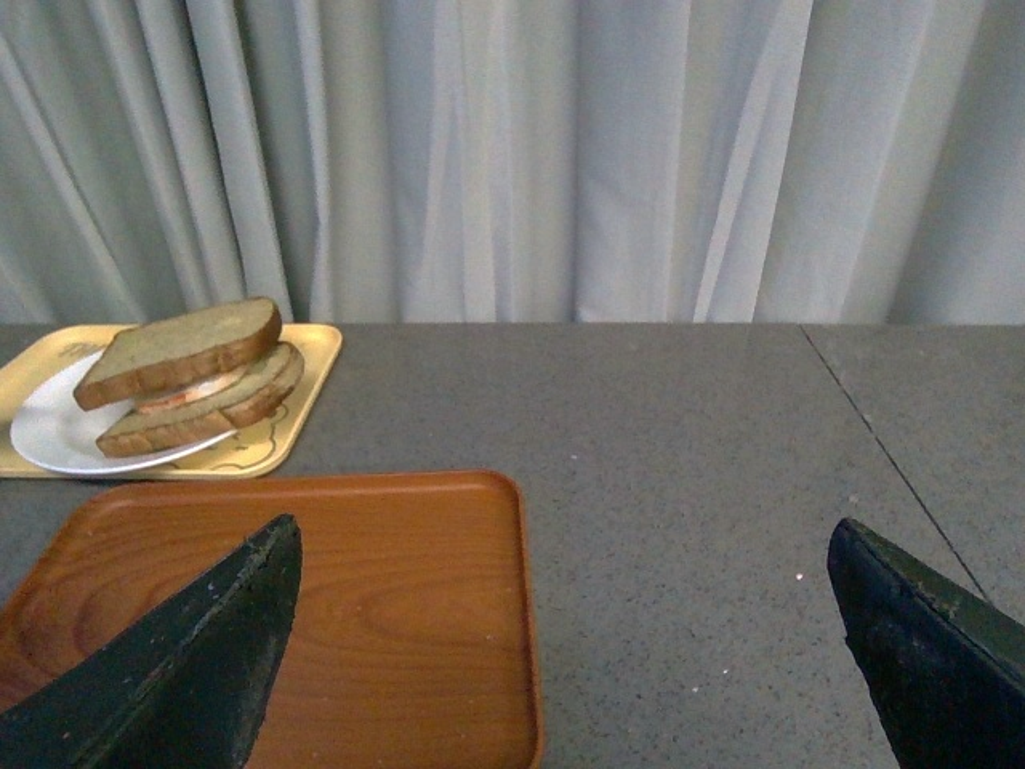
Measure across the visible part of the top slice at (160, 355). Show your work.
True size ≈ 14.5 cm
Edge pixels: (84, 376), (280, 325)
Size in pixels = sqrt((280 - 84)^2 + (376 - 325)^2) = 203 px
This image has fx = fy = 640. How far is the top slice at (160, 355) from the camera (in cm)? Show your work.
Distance from the camera = focal length * true size / size in pixels = 640 * 14.5 / 203 = 45.7 cm
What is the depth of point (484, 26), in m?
0.518
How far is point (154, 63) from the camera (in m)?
0.537
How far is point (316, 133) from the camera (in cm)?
57.1
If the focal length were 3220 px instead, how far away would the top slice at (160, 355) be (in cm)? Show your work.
Distance from the camera = focal length * true size / size in pixels = 3220 * 14.5 / 203 = 230.0 cm
